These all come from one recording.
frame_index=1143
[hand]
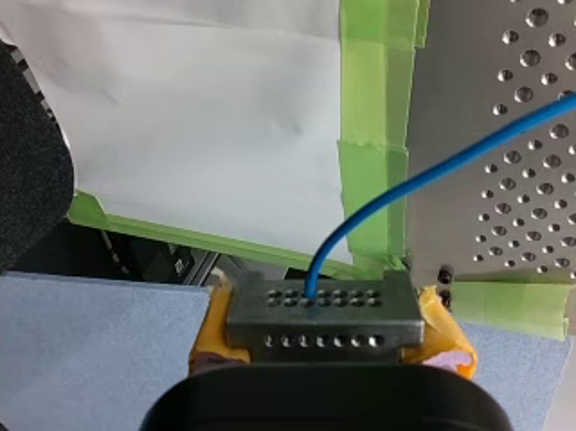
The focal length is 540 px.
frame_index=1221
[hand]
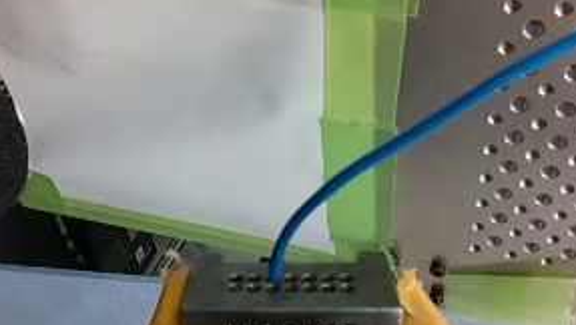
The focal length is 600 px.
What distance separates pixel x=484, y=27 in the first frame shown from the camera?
Looking through the camera, pixel x=484, y=27 in the first frame shown is about 24.9 cm away.
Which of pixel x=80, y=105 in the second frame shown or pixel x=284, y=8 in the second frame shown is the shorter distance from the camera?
Between pixel x=80, y=105 in the second frame shown and pixel x=284, y=8 in the second frame shown, the one that comes first in depth is pixel x=284, y=8 in the second frame shown.
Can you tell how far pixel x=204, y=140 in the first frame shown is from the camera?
The camera depth at pixel x=204, y=140 in the first frame shown is 38.6 cm.
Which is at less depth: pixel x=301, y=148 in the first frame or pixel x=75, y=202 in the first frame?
Between pixel x=301, y=148 in the first frame and pixel x=75, y=202 in the first frame, the one more in the foreground is pixel x=301, y=148 in the first frame.
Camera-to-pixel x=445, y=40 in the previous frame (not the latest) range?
The camera depth at pixel x=445, y=40 in the previous frame (not the latest) is 26.0 cm.
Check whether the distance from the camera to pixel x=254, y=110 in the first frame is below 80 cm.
Yes.
